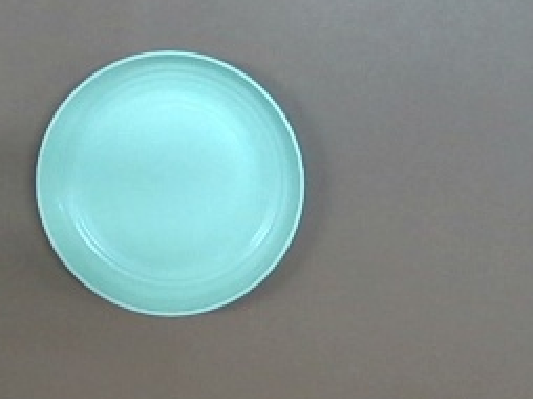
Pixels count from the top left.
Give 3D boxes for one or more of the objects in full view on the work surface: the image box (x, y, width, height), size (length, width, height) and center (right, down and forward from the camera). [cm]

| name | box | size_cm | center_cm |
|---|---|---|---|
| turquoise plate | [36, 50, 268, 265] | [19.4, 19.3, 2.0] | [-7.2, -1.1, 61.3] |

